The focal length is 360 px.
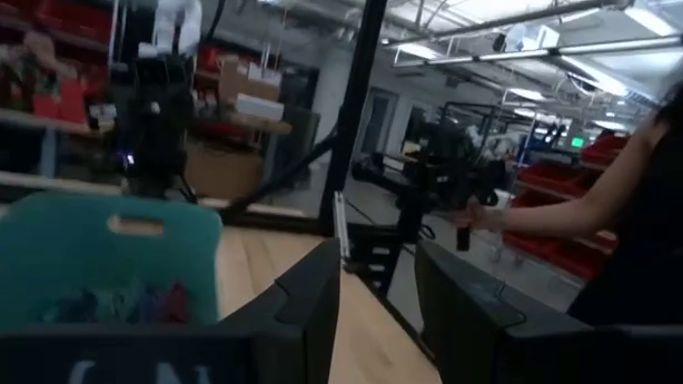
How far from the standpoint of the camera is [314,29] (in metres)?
4.682

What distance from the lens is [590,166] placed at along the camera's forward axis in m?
2.949

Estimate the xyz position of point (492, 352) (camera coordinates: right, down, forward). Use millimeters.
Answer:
(27, 28, 62)

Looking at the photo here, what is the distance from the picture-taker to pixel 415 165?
867 mm

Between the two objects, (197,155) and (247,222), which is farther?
(197,155)

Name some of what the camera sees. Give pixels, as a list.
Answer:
- person [659, 216]

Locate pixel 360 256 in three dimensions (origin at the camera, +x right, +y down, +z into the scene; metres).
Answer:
(0.047, 0.155, 0.864)

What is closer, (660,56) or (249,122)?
(249,122)

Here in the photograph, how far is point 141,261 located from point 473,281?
0.444 m

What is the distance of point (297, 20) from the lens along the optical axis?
4.569 m

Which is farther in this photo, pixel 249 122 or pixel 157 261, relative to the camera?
pixel 249 122

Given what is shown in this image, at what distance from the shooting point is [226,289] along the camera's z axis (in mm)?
516

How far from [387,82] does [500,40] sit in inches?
65.19

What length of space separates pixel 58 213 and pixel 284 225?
0.476 m

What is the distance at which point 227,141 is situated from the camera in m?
2.382

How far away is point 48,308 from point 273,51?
4557 millimetres

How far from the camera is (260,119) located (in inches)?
89.97

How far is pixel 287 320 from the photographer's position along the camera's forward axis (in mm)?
60
